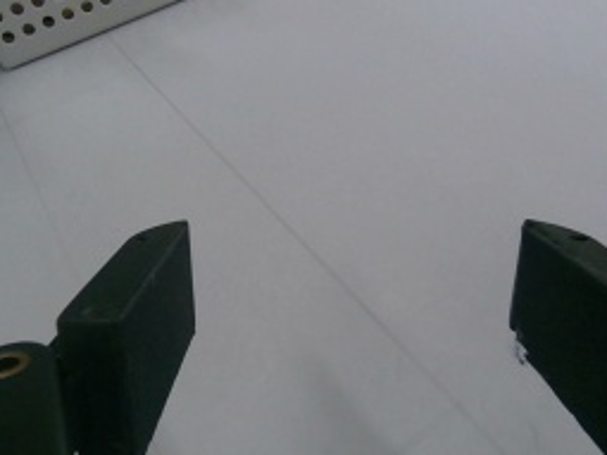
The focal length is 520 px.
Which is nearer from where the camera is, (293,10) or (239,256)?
(239,256)

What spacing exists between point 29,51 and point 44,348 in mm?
381

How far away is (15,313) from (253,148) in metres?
0.142

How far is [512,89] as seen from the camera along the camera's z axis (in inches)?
11.37

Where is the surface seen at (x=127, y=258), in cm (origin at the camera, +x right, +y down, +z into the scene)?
(-3.0, 0.5, 8.9)

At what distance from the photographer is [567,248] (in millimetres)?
91

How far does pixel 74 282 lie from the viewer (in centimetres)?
24.2

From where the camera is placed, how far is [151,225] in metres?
0.260

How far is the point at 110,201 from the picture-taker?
275 mm

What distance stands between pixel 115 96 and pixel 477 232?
9.73 inches

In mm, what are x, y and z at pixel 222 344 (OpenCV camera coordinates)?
(-33, 47, 209)

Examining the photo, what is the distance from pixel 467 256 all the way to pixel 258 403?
105 mm

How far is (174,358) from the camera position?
9.3 centimetres

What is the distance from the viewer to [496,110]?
279mm

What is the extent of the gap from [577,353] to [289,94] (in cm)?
25.8

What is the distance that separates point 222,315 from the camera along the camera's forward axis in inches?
8.60

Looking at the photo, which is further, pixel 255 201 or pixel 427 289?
pixel 255 201

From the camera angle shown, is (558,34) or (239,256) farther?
(558,34)

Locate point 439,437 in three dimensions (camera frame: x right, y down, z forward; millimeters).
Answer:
(45, 70, 172)

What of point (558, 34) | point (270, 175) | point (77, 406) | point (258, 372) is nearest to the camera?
point (77, 406)

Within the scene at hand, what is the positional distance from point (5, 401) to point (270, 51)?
1.060 feet

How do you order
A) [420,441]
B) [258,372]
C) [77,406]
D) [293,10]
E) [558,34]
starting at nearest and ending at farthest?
1. [77,406]
2. [420,441]
3. [258,372]
4. [558,34]
5. [293,10]

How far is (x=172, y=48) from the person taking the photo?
14.61 inches
